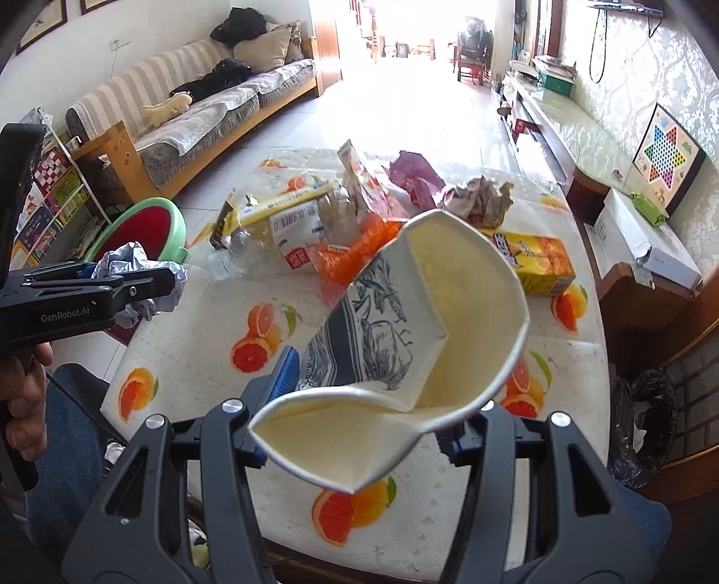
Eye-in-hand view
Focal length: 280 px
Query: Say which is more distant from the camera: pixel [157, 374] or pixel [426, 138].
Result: pixel [426, 138]
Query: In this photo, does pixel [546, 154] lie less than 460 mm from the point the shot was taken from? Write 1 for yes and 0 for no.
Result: 0
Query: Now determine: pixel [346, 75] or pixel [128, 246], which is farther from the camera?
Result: pixel [346, 75]
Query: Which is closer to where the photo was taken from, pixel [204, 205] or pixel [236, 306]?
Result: pixel [236, 306]
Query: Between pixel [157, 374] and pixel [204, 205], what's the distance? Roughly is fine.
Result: 1154 mm
